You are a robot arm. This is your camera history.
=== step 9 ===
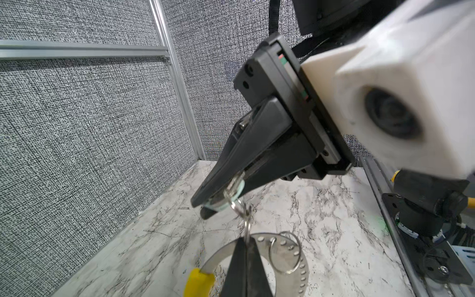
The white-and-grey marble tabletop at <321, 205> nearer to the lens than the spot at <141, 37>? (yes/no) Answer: Yes.
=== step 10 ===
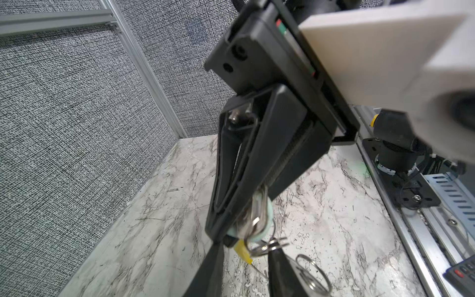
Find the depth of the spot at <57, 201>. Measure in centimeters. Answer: About 42.8 centimetres.
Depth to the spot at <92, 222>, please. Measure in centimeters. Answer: Maybe 48.6 centimetres.
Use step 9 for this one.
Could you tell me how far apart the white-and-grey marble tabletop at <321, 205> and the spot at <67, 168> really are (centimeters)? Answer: Roughly 68.9 centimetres in a straight line.
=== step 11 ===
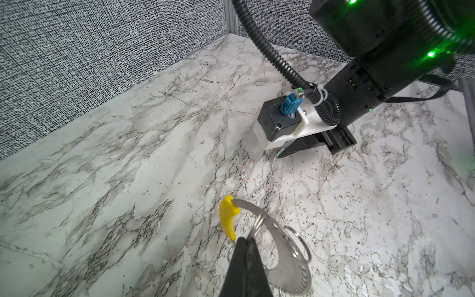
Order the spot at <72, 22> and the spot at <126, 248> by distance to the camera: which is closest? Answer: The closer one is the spot at <126, 248>.
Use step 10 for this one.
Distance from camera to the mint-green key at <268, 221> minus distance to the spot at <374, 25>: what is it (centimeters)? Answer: That's about 2.3 centimetres.
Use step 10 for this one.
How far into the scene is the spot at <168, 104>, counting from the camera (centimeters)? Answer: It's about 76.7 centimetres away.
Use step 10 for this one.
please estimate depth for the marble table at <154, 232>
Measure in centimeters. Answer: The marble table at <154, 232> sits about 43.9 centimetres away.
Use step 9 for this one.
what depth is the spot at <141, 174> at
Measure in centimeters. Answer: Looks like 61.5 centimetres.
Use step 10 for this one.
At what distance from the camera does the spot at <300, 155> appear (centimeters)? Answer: Maybe 9.0 centimetres.
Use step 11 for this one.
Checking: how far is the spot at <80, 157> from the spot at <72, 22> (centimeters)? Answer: Best guess: 26.5 centimetres.
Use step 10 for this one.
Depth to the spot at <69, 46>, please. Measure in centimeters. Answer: Looks like 47.0 centimetres.
